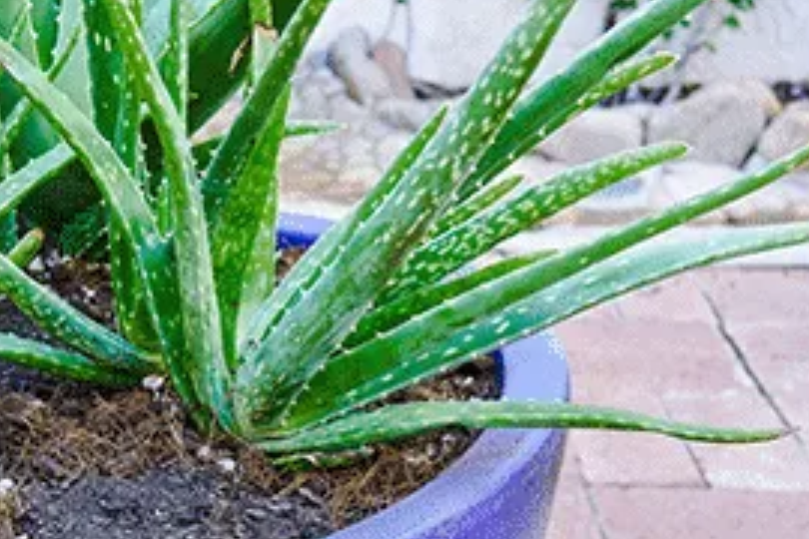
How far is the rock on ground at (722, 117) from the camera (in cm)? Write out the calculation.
Opposite edges: (651, 117), (773, 117)
Physical size ~ 24.7 cm
Size in the image = 773 - 651 = 122 px
Focal length ~ 1650 px
Distance from the camera = focal length * physical size / size in the image = 1650 * 24.7 / 122 = 334.1 cm
